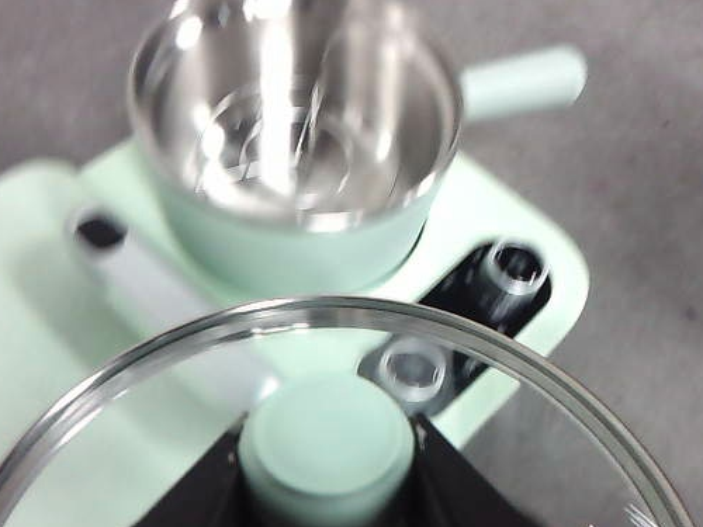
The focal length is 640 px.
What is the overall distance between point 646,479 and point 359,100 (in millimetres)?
264

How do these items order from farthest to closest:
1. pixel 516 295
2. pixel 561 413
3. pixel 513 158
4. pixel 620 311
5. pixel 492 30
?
pixel 492 30, pixel 513 158, pixel 620 311, pixel 516 295, pixel 561 413

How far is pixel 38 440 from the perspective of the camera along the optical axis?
0.488 feet

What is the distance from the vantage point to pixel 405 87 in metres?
0.341

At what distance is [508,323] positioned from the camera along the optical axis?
0.347 m

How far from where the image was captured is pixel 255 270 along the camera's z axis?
0.995 ft

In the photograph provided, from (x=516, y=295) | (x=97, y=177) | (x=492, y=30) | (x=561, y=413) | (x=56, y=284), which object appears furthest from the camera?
(x=492, y=30)

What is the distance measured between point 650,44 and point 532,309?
1.061ft

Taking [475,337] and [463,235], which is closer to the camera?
[475,337]

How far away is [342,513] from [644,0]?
60.5cm

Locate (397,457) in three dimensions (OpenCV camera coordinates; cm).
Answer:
(0.7, 3.1, 10.0)

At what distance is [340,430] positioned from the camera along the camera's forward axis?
0.342 feet

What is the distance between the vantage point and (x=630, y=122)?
50.5cm

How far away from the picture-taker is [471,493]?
8.9cm

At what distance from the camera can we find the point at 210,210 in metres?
0.270

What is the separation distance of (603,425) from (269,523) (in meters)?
0.096

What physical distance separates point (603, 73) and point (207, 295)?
1.331ft

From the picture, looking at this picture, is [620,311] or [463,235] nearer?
[463,235]

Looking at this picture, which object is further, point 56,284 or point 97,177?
point 97,177

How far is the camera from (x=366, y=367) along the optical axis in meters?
0.315

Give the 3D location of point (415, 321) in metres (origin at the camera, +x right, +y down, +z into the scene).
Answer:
(0.018, 0.017, 0.184)

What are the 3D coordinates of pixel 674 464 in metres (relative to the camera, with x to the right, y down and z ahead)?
(0.189, 0.118, 0.379)

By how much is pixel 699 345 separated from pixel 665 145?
0.163 meters
